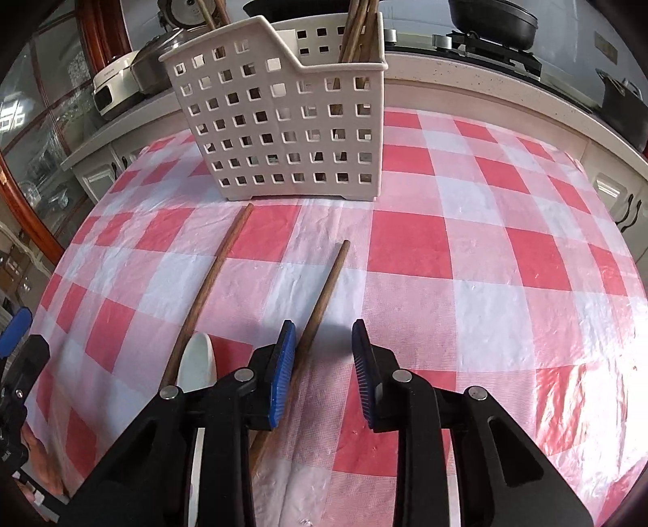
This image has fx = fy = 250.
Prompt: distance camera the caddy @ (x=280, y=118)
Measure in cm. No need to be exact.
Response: 14 centimetres

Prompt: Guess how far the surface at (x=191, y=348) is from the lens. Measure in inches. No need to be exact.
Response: 5 inches

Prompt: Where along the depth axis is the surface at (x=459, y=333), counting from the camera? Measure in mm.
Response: 124 millimetres

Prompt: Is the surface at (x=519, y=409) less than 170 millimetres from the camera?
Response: yep

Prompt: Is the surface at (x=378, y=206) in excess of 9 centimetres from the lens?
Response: yep

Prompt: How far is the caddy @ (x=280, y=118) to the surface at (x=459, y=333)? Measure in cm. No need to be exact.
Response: 17 centimetres

